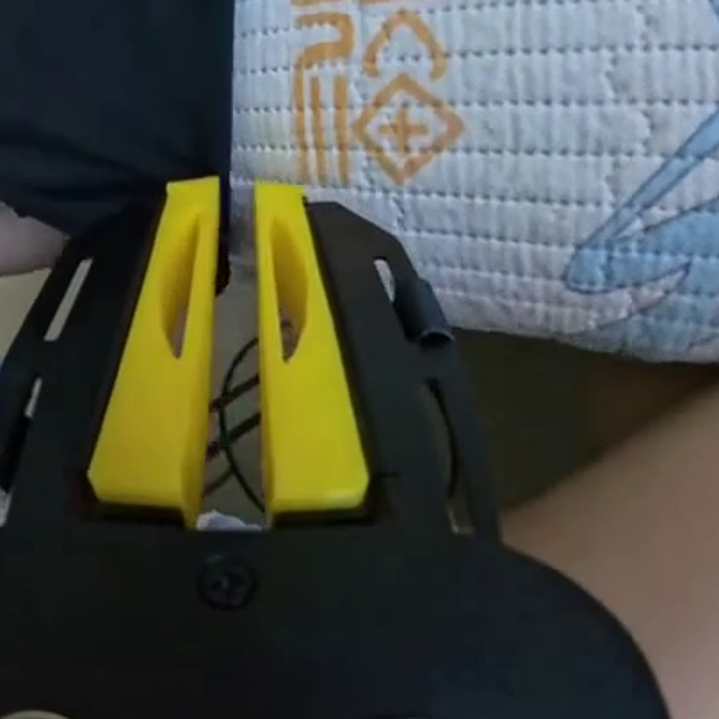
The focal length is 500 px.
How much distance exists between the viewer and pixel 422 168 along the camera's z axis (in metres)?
0.131

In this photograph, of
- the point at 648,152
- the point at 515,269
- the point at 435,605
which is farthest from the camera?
the point at 515,269

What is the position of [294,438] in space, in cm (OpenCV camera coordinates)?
(-0.9, 1.1, 7.2)

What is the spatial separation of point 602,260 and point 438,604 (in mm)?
100

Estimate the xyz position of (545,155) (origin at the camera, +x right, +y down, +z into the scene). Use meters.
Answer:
(0.049, -0.047, 0.118)

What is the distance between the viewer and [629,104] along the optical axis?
0.104 metres

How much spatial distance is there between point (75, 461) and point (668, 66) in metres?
0.142

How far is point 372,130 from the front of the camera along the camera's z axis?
13.1cm

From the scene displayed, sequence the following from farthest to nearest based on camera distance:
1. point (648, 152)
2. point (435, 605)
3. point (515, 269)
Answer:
point (515, 269), point (648, 152), point (435, 605)

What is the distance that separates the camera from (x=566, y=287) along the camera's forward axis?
13.4 cm

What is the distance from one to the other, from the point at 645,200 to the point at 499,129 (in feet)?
0.136

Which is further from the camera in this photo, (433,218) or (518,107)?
(433,218)

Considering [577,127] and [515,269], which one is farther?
[515,269]

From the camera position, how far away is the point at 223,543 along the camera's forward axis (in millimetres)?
56

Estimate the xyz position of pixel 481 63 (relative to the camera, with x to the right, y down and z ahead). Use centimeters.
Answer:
(3.5, -7.2, 11.3)

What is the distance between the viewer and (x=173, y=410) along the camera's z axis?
7.0 centimetres

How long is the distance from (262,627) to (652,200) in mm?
120

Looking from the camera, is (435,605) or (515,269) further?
(515,269)

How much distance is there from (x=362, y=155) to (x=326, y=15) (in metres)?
0.044

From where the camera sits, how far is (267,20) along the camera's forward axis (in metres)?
0.129

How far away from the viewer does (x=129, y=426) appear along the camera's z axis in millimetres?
67

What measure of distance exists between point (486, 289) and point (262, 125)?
0.086 meters

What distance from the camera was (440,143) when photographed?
0.414ft
